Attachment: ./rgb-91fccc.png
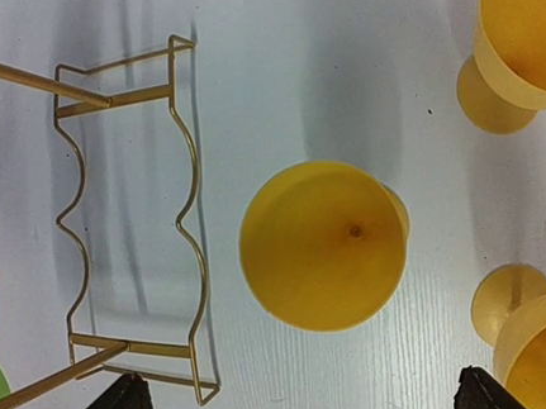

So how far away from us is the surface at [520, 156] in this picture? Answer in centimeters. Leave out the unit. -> 32
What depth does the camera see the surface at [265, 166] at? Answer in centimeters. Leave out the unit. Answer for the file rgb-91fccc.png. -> 39
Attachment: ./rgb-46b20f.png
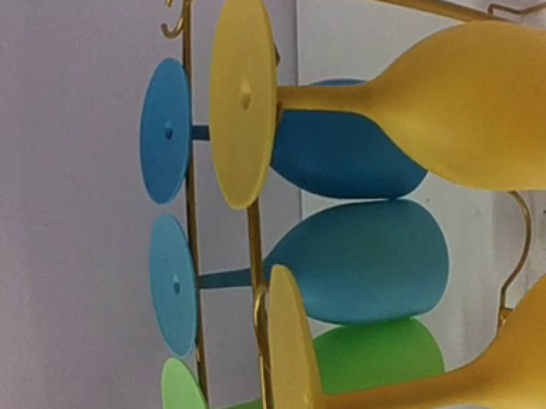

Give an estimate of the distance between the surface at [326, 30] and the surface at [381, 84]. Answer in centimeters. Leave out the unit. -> 63
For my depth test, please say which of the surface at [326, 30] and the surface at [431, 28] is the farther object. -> surface at [326, 30]
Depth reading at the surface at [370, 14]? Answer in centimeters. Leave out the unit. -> 65
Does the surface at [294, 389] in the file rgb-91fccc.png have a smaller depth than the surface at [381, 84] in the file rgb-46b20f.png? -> no
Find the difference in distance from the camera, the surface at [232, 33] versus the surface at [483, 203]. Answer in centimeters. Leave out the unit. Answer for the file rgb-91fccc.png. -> 7
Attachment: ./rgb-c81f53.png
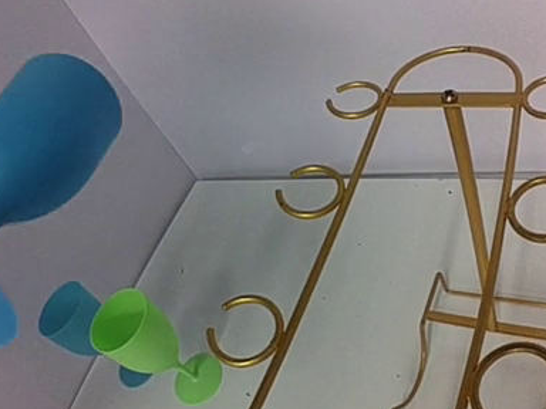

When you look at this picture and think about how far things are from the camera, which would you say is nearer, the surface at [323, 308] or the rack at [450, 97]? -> rack at [450, 97]
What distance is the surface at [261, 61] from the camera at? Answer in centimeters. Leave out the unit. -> 66
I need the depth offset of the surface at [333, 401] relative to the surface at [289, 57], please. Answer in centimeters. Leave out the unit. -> -12
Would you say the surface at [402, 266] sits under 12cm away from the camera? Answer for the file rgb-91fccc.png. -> no
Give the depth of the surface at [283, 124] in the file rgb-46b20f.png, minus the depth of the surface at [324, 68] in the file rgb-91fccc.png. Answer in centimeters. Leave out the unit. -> -9
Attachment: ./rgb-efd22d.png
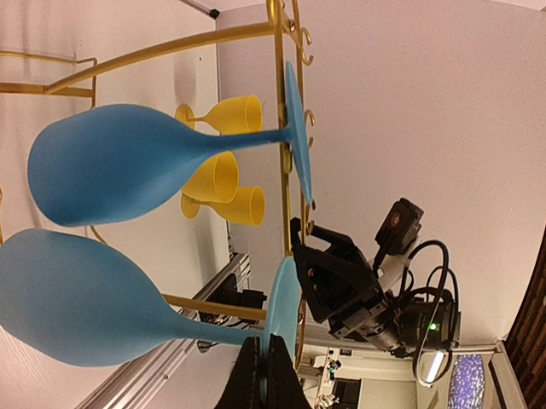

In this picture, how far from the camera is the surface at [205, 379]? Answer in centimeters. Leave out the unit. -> 70
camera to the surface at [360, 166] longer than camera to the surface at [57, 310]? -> yes
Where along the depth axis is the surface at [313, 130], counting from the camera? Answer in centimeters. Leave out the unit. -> 74
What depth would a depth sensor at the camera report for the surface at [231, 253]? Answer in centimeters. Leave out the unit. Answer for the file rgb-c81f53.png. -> 76
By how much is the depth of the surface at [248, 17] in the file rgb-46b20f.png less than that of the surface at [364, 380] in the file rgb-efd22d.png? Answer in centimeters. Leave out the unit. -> 404
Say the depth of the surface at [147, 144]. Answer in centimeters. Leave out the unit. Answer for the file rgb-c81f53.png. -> 85
